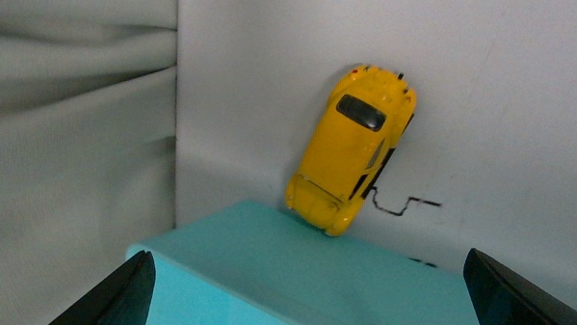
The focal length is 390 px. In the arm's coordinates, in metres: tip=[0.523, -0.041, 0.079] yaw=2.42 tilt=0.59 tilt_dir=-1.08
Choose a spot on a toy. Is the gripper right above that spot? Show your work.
Toy: pixel (352, 148)
Going straight down, the gripper lands at: (420, 140)
Gap right in the image: about -0.027 m
Gap up in the image: about -0.001 m
Image right, in the arm's axes = (cos(yaw), sin(yaw)) = (cos(2.42), sin(2.42)) = (-0.751, 0.661)
Image up, in the arm's axes = (-sin(yaw), cos(yaw)) = (-0.661, -0.751)
Move = gap right * image right + gap up * image up = -0.027 * (-0.751, 0.661) + (-0.001) * (-0.661, -0.751) = (0.021, -0.017) m
Target = tip + move = (0.523, -0.041) + (0.021, -0.017) = (0.544, -0.058) m
Length of the move = sqrt(0.021^2 + (-0.017)^2) = 0.027 m
Lined up (within 0.02 m)? 0.027 >= 0.02, so no
